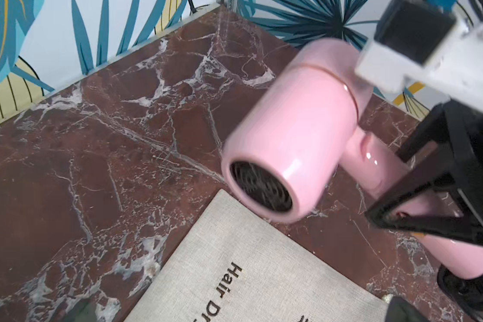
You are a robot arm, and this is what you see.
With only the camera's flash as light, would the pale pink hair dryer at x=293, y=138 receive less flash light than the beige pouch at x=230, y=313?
no
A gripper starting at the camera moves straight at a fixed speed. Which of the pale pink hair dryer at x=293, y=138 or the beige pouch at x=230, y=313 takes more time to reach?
the beige pouch
